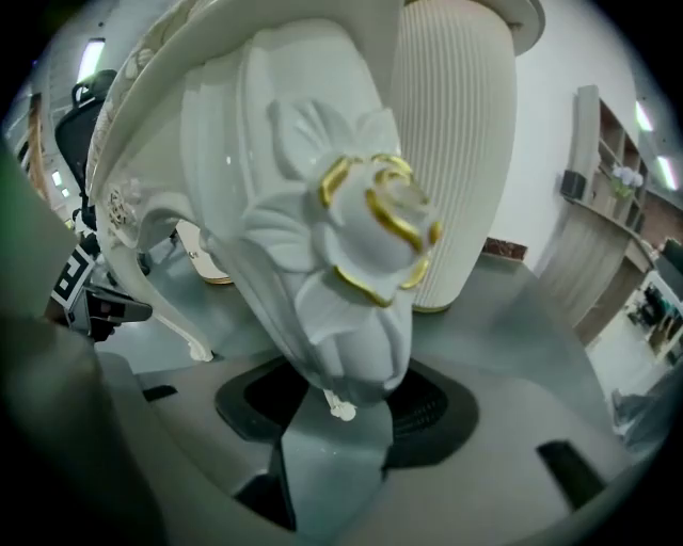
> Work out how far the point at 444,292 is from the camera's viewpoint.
13.5 inches
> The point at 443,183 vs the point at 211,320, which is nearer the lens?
The point at 443,183
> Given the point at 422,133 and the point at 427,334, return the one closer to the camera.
The point at 422,133
